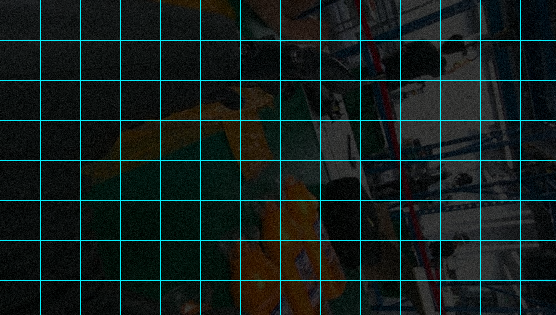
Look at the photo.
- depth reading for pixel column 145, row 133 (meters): 0.32
